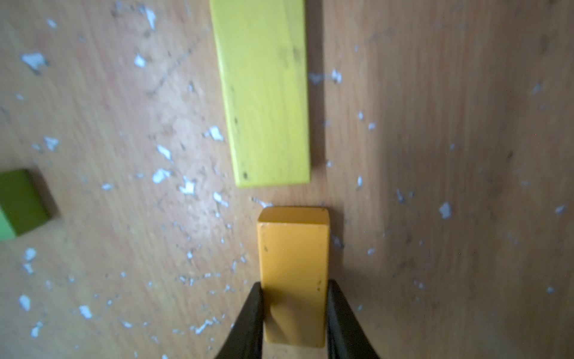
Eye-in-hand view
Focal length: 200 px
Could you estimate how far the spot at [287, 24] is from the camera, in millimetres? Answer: 65
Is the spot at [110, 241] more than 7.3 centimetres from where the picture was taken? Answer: yes
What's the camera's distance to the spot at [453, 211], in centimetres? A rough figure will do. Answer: 10
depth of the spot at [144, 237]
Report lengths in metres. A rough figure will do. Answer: 0.09
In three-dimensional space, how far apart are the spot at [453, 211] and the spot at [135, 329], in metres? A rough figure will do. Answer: 0.17
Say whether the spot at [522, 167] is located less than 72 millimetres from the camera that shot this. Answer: no
